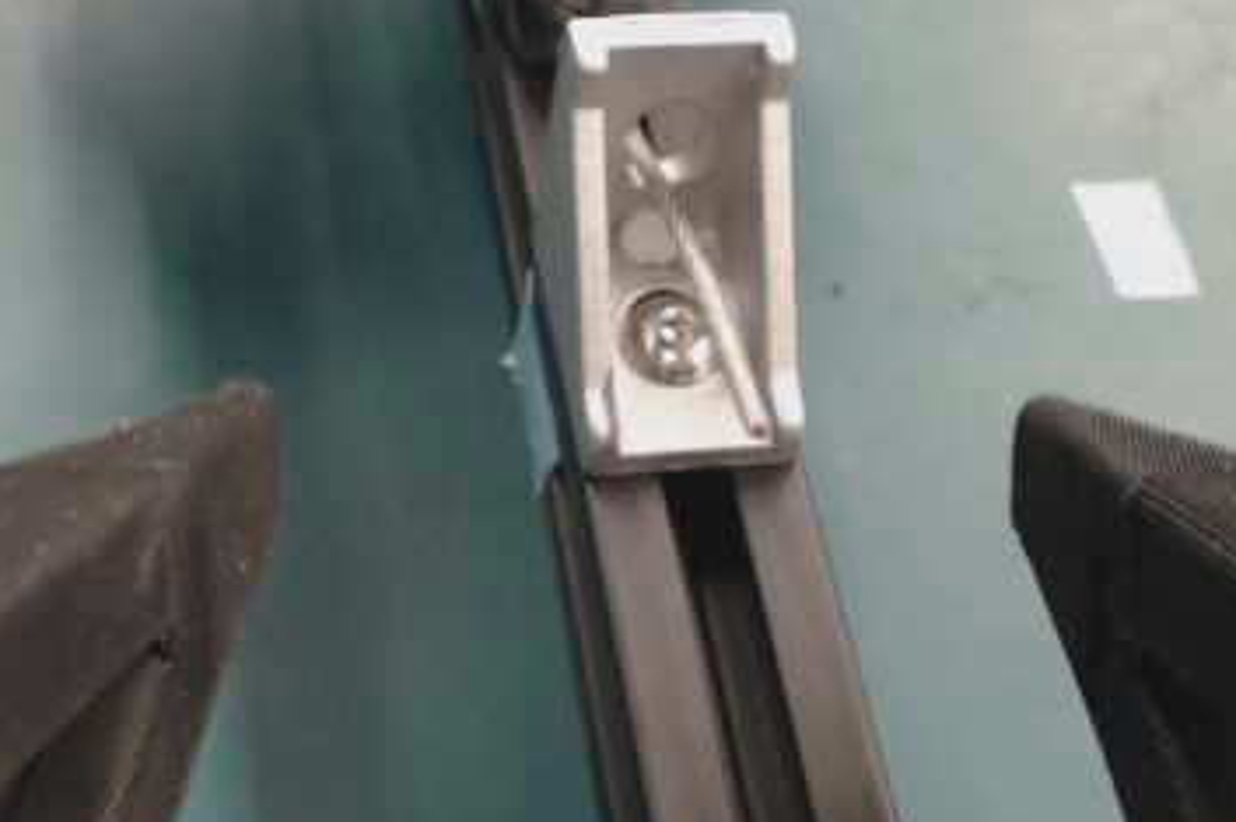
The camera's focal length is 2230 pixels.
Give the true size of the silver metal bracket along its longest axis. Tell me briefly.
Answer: My estimate is 3.7 cm.
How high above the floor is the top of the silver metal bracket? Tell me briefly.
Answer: Its top is 6.3 cm up.
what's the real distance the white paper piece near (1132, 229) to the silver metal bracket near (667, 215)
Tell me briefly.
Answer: Just about 8.9 cm.
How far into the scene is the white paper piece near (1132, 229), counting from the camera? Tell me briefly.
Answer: Approximately 26.2 cm.
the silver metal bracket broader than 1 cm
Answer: Yes.
